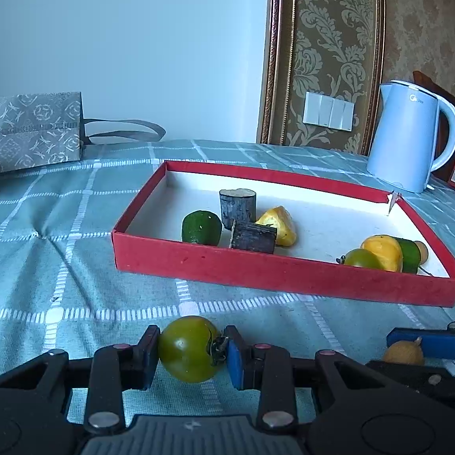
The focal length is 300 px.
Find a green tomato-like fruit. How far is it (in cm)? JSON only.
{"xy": [189, 348], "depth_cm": 13.0}
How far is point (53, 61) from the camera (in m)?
0.541
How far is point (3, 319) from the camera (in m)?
0.170
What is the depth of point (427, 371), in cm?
10.8
